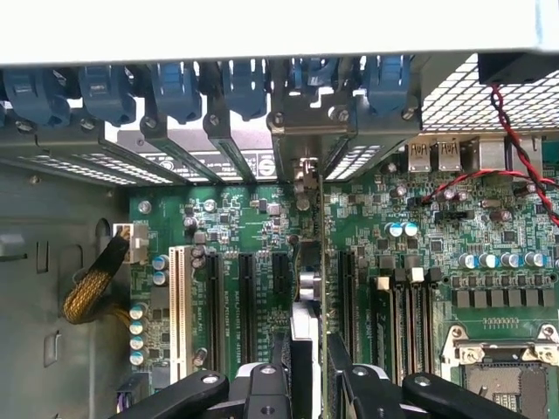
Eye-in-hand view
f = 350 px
<question>In three-dimensional space, how far apart are the spot at (444, 20) and the blue latches at (174, 92)?</question>
<answer>68 millimeters</answer>
<question>Estimate how far the spot at (24, 195) lies from the gpu at (314, 289) in the physical scene.</question>
<answer>130 millimeters</answer>
<question>At what distance from the camera does the blue latches at (174, 92) appear?</question>
<answer>95 millimeters</answer>
<question>Depth to the spot at (176, 313), please.</question>
<answer>203 millimeters</answer>
<question>Which object has the greater depth, the spot at (24, 189) or the spot at (444, 20)?</question>
<answer>the spot at (24, 189)</answer>
